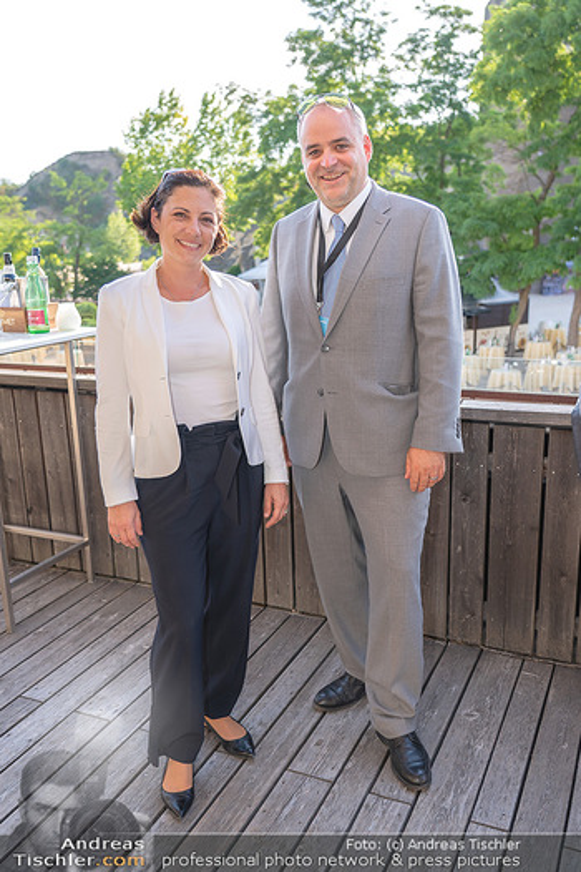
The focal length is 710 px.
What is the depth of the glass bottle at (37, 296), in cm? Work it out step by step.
Edge pixels: (34, 248), (37, 334)
Real size ≈ 33.7 cm
Size in pixels = √((37 − 34)² + (334 − 248)²) = 86 px
Distance from the camera = focal length × real size ÷ size in pixels = 710 × 33.7 ÷ 86 = 278.2 cm
